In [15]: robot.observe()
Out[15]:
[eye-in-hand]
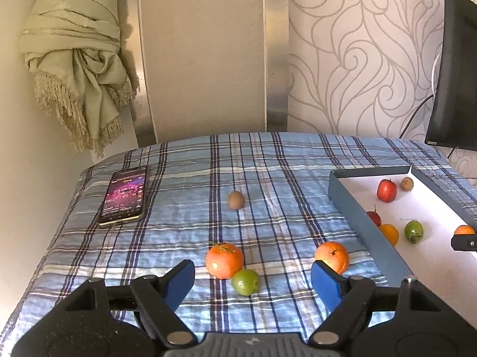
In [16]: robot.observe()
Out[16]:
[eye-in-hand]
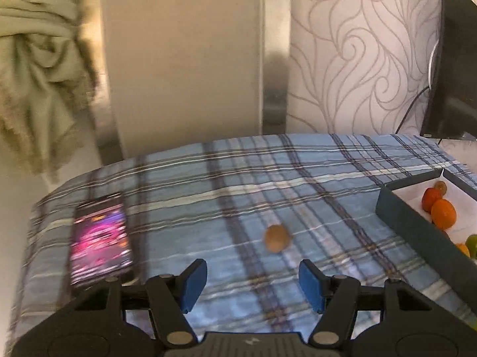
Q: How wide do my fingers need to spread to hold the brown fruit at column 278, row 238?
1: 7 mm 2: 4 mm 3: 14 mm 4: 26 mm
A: 4: 26 mm
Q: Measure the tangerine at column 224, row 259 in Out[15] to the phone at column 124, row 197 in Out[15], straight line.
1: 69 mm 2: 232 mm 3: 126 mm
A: 2: 232 mm
